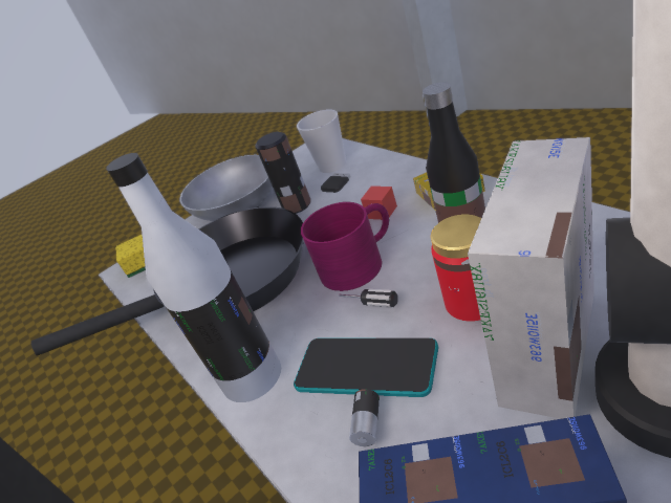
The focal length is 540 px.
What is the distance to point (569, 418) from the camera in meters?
0.41

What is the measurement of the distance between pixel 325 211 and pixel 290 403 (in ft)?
0.90

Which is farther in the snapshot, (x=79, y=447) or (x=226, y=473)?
(x=79, y=447)

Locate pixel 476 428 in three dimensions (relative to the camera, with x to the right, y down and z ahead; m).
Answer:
(0.134, 0.167, 0.508)

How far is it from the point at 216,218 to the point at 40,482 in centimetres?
58.8

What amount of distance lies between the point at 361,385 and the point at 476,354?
128 mm

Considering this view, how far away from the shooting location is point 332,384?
592 millimetres

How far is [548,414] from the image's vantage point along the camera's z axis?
1.614 feet

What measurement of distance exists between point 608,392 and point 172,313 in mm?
414

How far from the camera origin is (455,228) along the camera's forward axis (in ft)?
1.88

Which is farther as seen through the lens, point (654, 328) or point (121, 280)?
point (121, 280)

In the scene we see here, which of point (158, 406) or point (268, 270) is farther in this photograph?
point (158, 406)

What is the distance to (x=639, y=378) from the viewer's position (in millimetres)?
443

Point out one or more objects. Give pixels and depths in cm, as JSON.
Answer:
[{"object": "phone", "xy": [369, 366], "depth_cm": 59.6}, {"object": "block", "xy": [382, 198], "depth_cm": 80.8}, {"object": "bottle", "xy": [198, 289], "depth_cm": 52.5}, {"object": "bowl", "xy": [226, 189], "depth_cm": 105.2}]

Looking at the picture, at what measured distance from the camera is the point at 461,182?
61.3 centimetres

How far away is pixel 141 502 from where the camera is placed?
66.61 inches

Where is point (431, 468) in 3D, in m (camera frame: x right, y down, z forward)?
(0.074, 0.167, 0.412)

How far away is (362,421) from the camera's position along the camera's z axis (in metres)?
0.52
